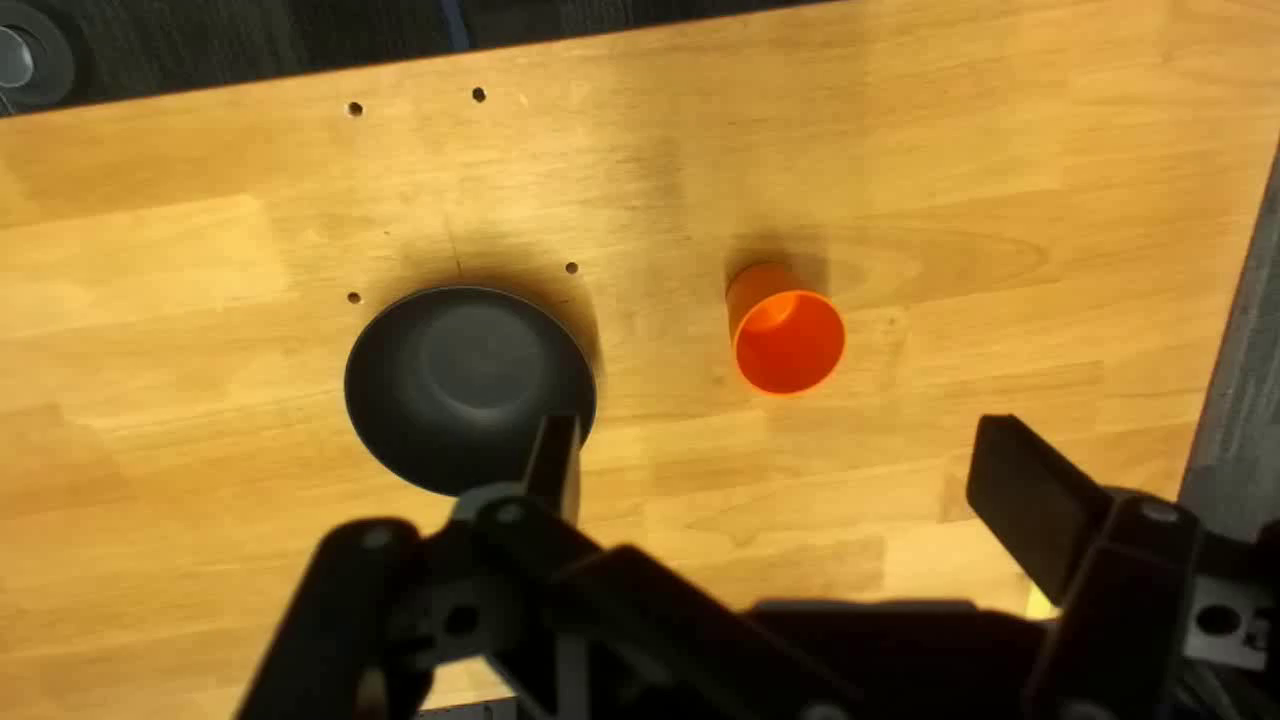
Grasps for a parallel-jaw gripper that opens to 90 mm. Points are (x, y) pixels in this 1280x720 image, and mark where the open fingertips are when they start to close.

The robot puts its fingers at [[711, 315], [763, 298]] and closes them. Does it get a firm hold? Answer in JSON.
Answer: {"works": false, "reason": "slips"}

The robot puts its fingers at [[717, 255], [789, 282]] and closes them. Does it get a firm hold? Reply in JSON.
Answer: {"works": false, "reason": "finger_hits_object"}

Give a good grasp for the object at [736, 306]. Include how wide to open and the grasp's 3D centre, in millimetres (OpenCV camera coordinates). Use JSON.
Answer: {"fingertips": [[699, 297], [770, 321]], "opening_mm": 55, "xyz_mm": [64, -37, 513]}

